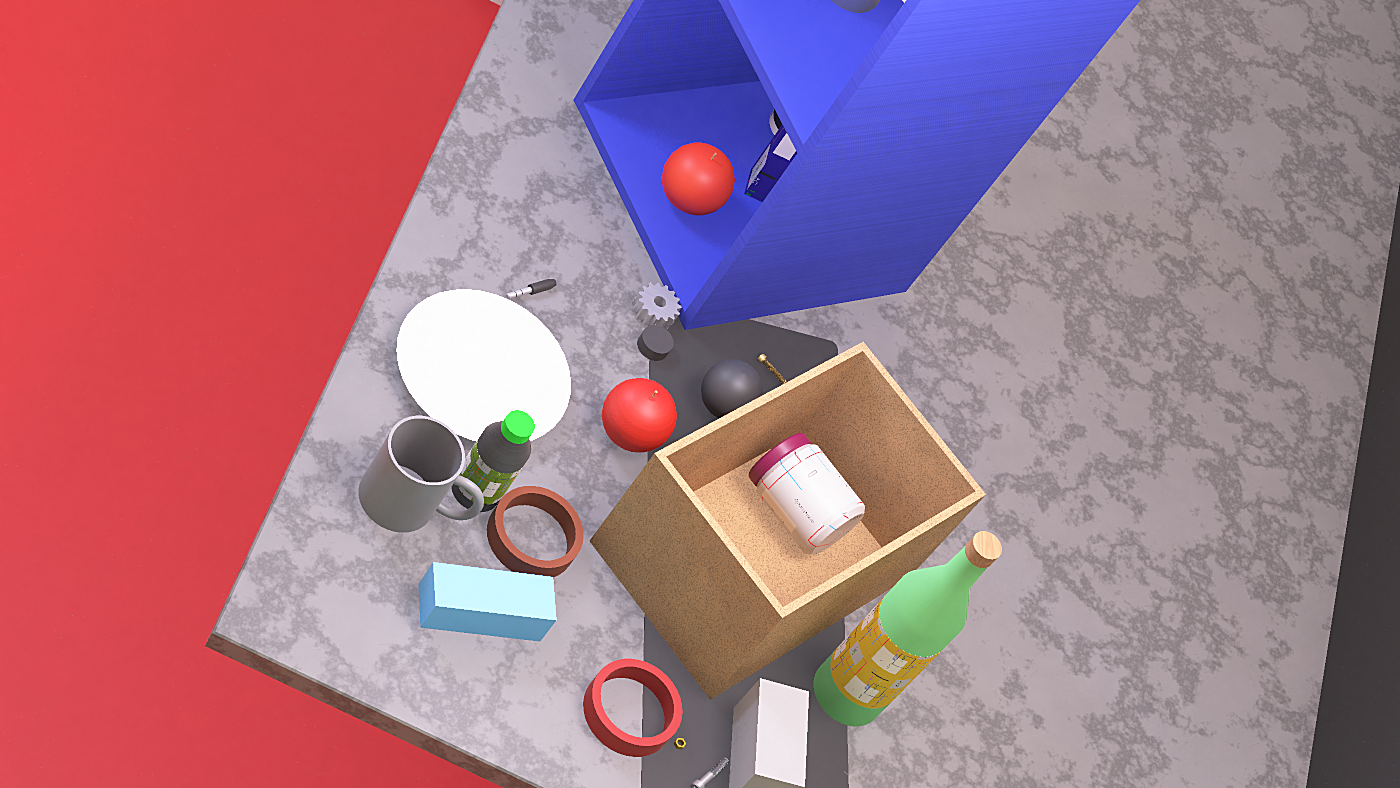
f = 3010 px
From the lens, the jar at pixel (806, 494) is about 3.0 metres away.
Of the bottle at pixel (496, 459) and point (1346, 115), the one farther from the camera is point (1346, 115).
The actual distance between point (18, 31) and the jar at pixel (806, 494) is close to 1.6 metres.
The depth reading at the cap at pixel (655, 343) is 3.1 metres.
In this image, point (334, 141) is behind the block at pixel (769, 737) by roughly 1.4 metres.
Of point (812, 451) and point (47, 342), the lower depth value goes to point (812, 451).
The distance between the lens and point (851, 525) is 3.1 metres.
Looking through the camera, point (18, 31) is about 4.2 metres away.
